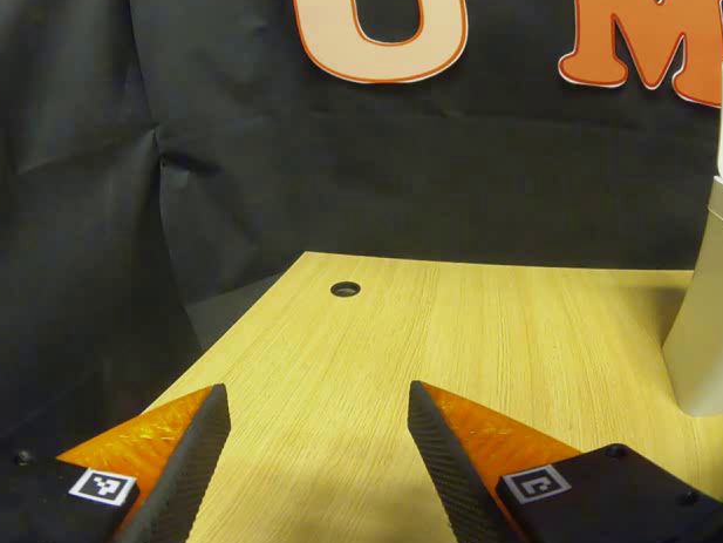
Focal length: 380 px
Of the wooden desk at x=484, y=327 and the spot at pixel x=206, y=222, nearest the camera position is the wooden desk at x=484, y=327.
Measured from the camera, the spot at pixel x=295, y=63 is 44.8 cm away.
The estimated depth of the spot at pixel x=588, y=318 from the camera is 44.4 cm.
